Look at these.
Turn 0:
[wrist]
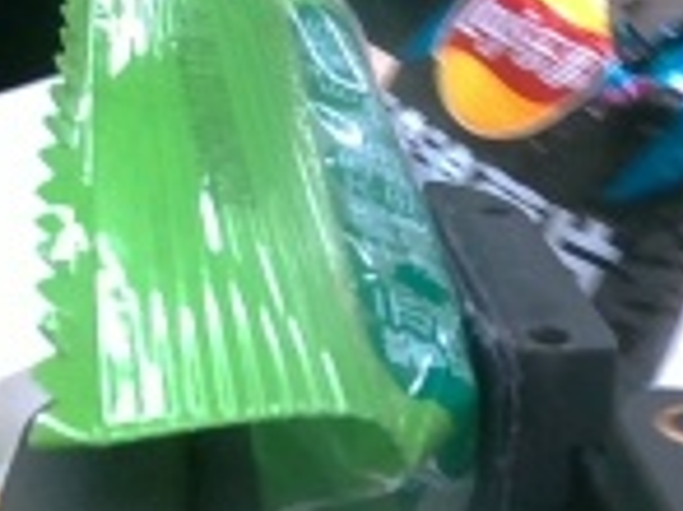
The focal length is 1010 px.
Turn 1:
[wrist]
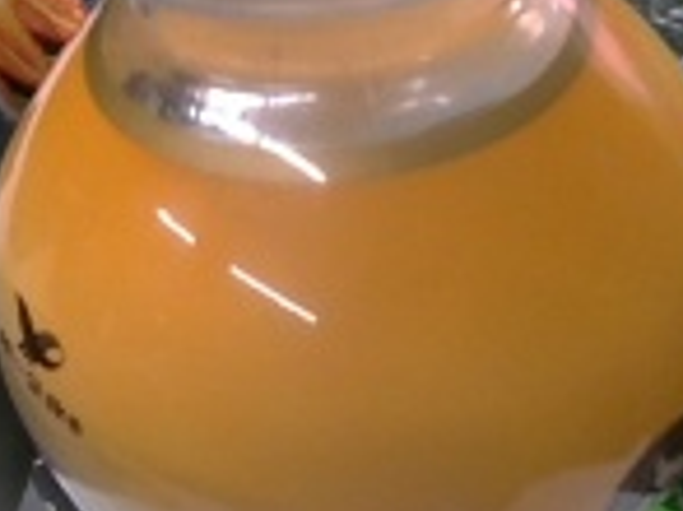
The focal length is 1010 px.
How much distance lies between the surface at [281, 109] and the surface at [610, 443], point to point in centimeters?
3

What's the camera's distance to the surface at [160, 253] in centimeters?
6

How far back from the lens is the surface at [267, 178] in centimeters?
6

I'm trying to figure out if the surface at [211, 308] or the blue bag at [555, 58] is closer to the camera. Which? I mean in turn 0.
surface at [211, 308]

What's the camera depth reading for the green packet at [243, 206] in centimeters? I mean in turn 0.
8

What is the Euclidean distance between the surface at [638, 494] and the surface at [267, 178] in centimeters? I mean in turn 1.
4

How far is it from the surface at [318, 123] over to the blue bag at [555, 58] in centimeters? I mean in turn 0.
20

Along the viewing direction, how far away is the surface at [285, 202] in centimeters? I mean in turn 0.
8

